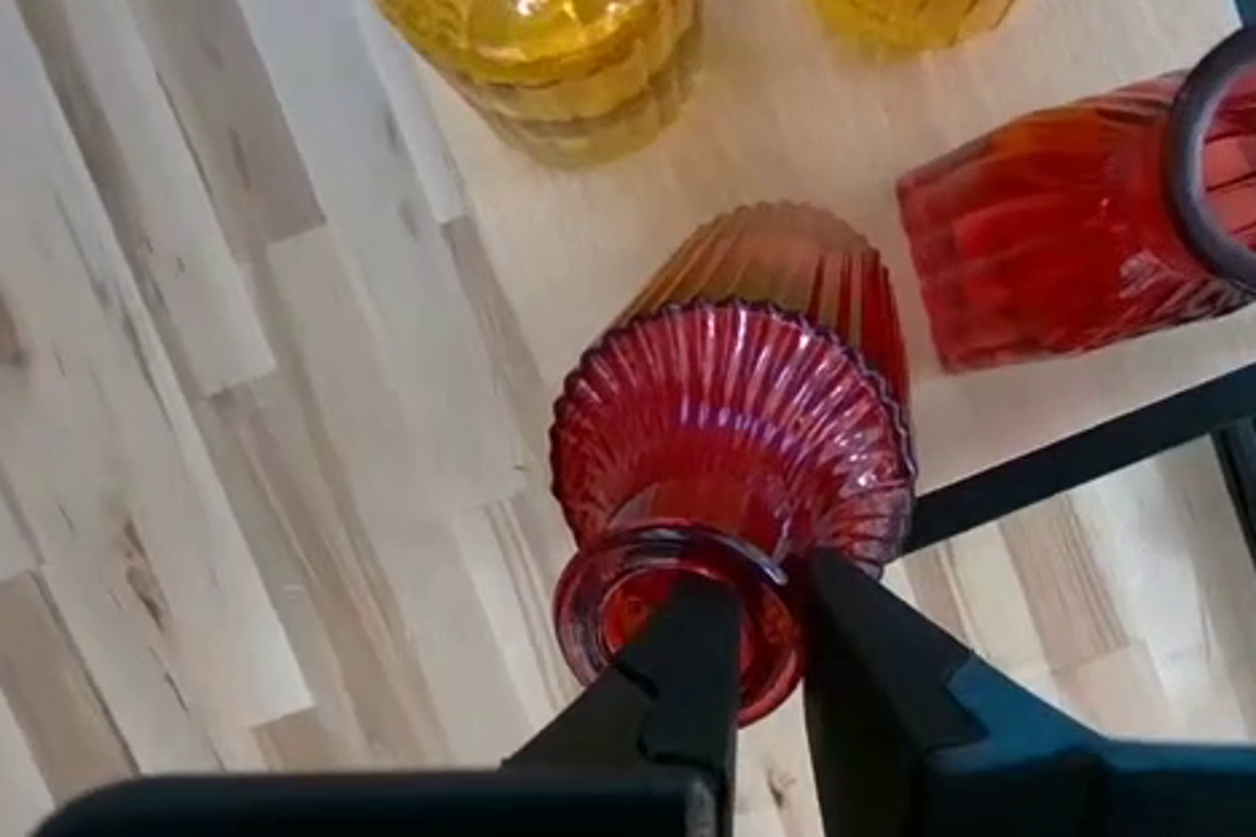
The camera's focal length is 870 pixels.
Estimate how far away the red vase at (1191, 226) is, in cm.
14.6
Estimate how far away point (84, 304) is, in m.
0.37
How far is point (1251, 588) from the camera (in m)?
0.37
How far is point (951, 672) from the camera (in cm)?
7.3
